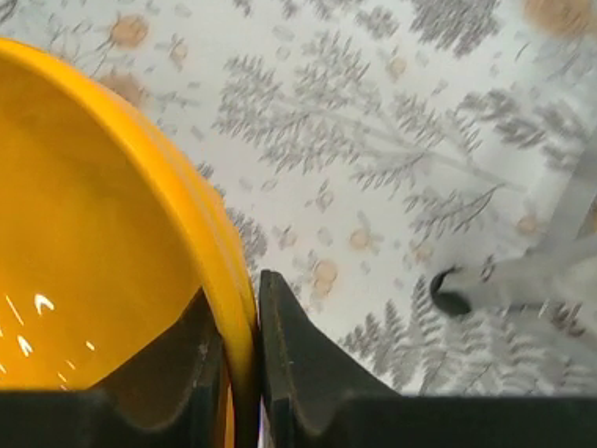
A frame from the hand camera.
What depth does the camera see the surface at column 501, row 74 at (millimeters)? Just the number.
340
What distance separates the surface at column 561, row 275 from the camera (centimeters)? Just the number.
20.3
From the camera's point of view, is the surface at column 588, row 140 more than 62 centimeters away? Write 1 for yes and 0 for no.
0
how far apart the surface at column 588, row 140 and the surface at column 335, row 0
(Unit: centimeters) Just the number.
15.5
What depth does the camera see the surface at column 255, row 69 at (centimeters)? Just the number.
32.6
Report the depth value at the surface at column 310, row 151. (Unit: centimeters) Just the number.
32.2
